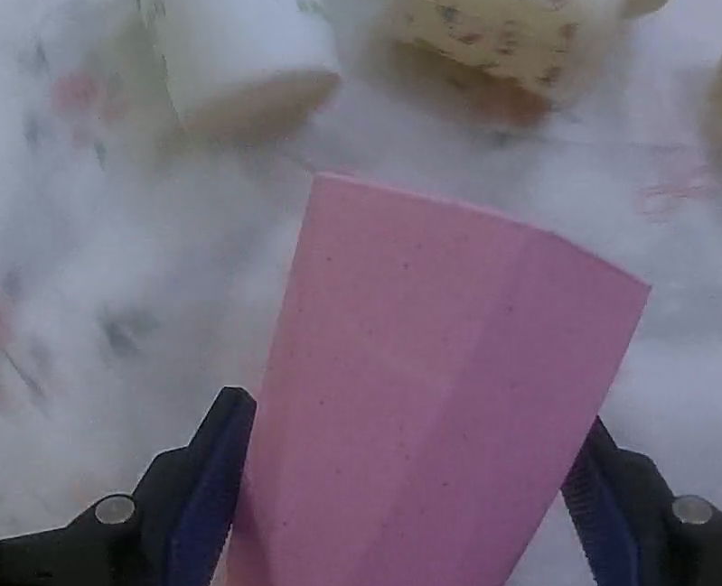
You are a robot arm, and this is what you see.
<question>Are the camera and the point at 481,423 more than 4 cm apart?</question>
<answer>Yes</answer>
<question>The point at 267,73 or the point at 471,172, farther from camera? Tell me briefly.</question>
<answer>The point at 471,172.</answer>
<question>Distance, the point at 503,93 to the point at 515,47? A rough figure will do. Tell me briefly.</question>
<answer>Estimated: 4 cm.</answer>
<question>distance from camera to the point at 503,93? A rough figure will do. Tell me briefly.</question>
<answer>Estimated at 20 cm.</answer>
<question>How far does the point at 471,172 sit from the point at 267,73? A rough figure will do. Tell me briefly.</question>
<answer>9 cm or so.</answer>
<question>Depth of the point at 513,348 from the viewer? A rough figure will do. Tell me briefly.</question>
<answer>8 cm, roughly.</answer>
